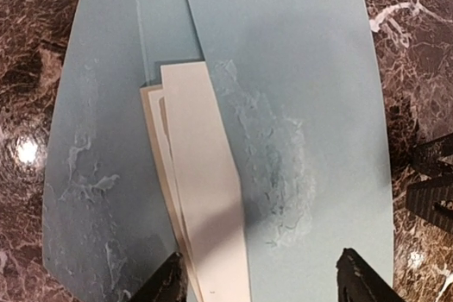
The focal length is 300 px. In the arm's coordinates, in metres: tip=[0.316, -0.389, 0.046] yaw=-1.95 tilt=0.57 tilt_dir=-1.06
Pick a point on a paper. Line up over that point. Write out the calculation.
Paper: pixel (207, 179)
Spot straight below the gripper: (239, 238)
Error right in the picture ≈ -0.013 m
Error up in the picture ≈ 0.027 m
Picture right, in the arm's axes = (cos(yaw), sin(yaw)) = (cos(-1.95), sin(-1.95)) = (-0.370, -0.929)
Picture up, in the arm's axes = (-sin(yaw), cos(yaw)) = (0.929, -0.370)
Move = error right × picture right + error up × picture up = -0.013 × (-0.370, -0.929) + 0.027 × (0.929, -0.370) = (0.030, 0.002) m
Target = tip + move = (0.316, -0.389) + (0.030, 0.002) = (0.346, -0.387) m
Length of the move = √(0.030² + 0.002²) = 0.030 m
Lined up already (within 0.02 m)? 0.030 ≥ 0.02, so no
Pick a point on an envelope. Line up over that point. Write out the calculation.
Envelope: pixel (265, 4)
Spot straight below the gripper: (239, 238)
Error right in the picture ≈ 0.013 m
Error up in the picture ≈ 0.100 m
Picture right, in the arm's axes = (cos(yaw), sin(yaw)) = (cos(-1.95), sin(-1.95)) = (-0.370, -0.929)
Picture up, in the arm's axes = (-sin(yaw), cos(yaw)) = (0.929, -0.370)
Move = error right × picture right + error up × picture up = 0.013 × (-0.370, -0.929) + 0.100 × (0.929, -0.370) = (0.088, -0.049) m
Target = tip + move = (0.316, -0.389) + (0.088, -0.049) = (0.404, -0.438) m
Length of the move = √(0.088² + (-0.049)²) = 0.101 m
Lined up already (within 0.02 m)? 0.101 ≥ 0.02, so no
